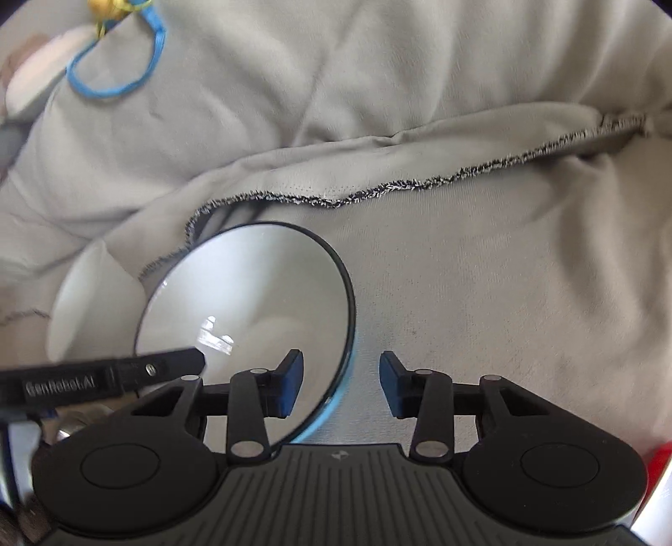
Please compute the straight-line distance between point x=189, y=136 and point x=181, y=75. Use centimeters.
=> Roughly 7.7 cm.
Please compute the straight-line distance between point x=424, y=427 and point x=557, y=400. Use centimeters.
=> Roughly 12.7 cm.
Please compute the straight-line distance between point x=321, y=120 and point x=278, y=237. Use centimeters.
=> Roughly 19.5 cm.
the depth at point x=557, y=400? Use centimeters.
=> Somewhere near 13.5 cm.
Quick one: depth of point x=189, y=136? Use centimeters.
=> 30.4 cm, roughly.
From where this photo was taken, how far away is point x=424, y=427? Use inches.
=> Looks like 2.6 in.
